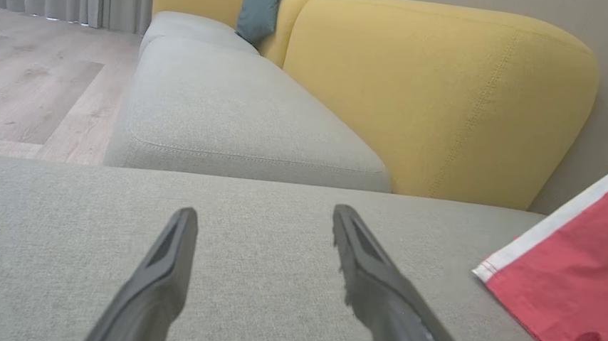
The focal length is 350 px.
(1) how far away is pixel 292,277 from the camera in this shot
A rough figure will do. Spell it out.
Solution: Two hundred eighty-seven millimetres
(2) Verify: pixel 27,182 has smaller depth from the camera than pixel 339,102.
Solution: Yes
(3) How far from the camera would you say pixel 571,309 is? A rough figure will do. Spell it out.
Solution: Three hundred six millimetres
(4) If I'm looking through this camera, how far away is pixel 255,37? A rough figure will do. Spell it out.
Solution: One thousand eight hundred forty-seven millimetres
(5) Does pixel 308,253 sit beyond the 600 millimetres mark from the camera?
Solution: No
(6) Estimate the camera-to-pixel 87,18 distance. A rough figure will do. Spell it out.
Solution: Three thousand eight millimetres
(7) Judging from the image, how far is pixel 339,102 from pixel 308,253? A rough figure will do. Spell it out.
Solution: Eight hundred fourteen millimetres
